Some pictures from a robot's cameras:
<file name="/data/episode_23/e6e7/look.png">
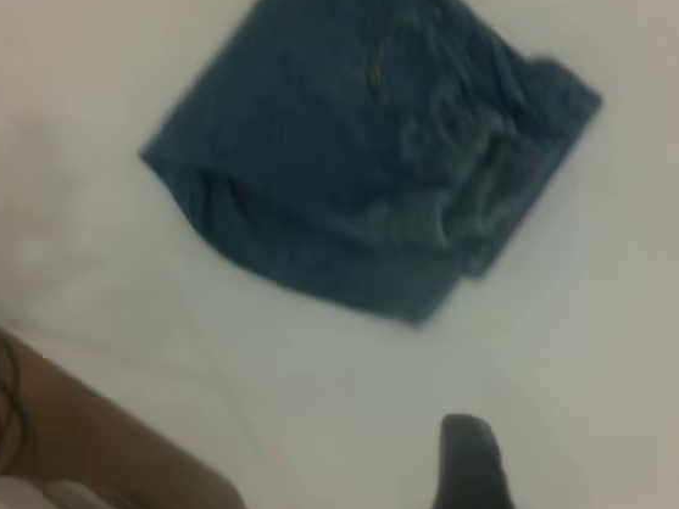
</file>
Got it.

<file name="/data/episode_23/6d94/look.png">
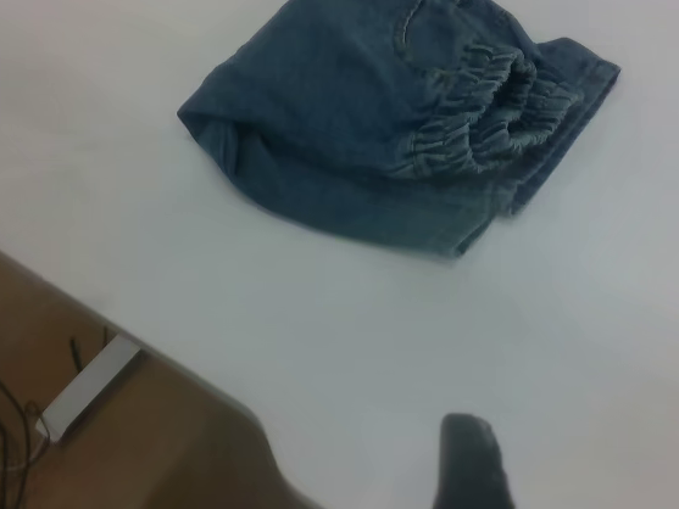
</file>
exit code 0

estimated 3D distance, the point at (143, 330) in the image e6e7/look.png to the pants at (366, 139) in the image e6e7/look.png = 224 millimeters
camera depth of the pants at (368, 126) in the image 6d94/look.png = 580 millimeters
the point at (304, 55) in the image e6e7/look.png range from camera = 607 millimeters
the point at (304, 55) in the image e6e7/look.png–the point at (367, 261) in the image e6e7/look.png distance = 181 millimeters
